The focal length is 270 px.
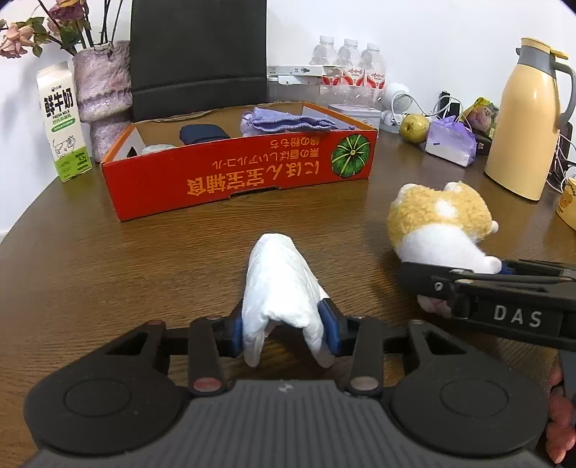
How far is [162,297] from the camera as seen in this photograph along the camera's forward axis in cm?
18.2

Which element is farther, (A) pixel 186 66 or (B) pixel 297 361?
(A) pixel 186 66

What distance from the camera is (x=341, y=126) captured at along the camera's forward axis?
381mm

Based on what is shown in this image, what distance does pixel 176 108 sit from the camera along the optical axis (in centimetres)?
42.2

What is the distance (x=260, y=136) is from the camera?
0.263 meters

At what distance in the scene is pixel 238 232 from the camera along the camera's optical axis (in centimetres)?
24.8

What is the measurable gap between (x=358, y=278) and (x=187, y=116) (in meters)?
0.399

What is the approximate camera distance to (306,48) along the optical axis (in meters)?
0.504

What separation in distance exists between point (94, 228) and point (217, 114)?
29.5 cm

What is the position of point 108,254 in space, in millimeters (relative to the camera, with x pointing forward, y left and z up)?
(218, 172, -14)

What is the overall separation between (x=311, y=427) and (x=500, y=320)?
0.303 ft

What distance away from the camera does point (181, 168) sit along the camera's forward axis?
0.252 metres

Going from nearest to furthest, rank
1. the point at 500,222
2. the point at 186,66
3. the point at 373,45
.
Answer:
the point at 500,222, the point at 186,66, the point at 373,45

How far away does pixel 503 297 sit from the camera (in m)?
0.081

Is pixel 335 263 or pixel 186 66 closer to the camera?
pixel 335 263

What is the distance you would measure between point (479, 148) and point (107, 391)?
0.781m

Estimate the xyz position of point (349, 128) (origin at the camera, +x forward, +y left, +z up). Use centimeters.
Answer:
(36.7, -9.1, 16.4)
